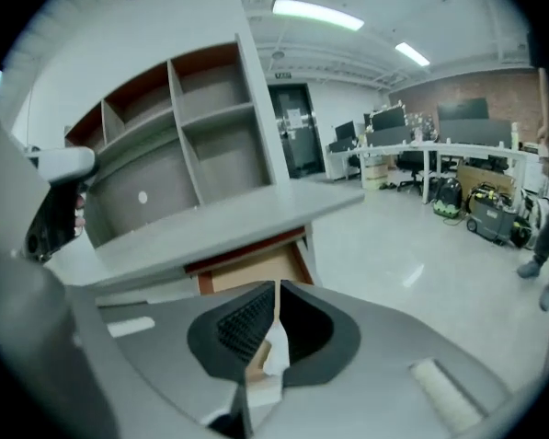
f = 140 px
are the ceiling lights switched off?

No, the ceiling lights are on.

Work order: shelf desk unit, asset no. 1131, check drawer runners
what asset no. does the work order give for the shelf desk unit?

The asset number is 1131.

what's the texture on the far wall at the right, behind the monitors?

reddish-brown brick

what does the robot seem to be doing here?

opening or closing a drawer

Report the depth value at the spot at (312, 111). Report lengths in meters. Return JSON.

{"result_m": 2.68}

